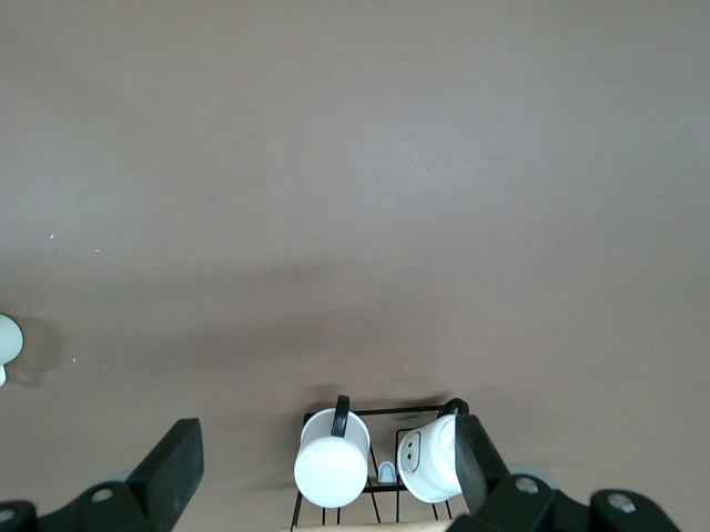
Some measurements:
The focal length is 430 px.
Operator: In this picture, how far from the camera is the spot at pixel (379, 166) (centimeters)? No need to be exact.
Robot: 59 centimeters
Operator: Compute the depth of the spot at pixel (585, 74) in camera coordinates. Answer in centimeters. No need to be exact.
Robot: 58 centimeters
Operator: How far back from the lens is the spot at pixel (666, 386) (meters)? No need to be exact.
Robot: 0.64 meters
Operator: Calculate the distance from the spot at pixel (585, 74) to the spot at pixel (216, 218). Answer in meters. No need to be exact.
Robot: 0.54 meters
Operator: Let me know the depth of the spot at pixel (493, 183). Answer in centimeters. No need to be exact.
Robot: 60 centimeters
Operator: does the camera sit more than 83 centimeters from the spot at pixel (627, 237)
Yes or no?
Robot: no
